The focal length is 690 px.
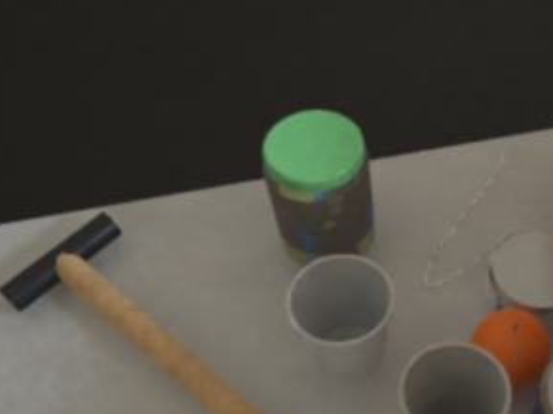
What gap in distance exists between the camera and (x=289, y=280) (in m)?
0.623

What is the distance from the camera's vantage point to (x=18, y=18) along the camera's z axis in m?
2.527

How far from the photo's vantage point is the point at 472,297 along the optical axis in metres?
0.578

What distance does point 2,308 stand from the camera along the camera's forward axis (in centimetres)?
65.6

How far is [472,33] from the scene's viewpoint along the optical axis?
2.154 m

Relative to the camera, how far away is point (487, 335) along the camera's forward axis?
495mm

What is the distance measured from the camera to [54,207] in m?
1.941

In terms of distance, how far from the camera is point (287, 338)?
1.917 ft
